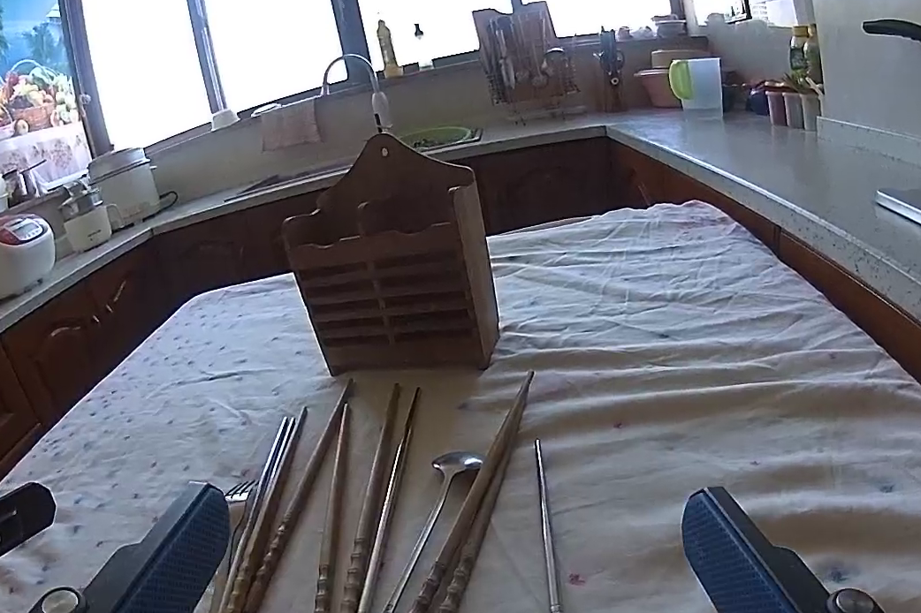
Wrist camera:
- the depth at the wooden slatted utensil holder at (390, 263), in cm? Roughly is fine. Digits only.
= 40
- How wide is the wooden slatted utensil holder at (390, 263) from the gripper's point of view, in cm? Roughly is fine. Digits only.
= 15
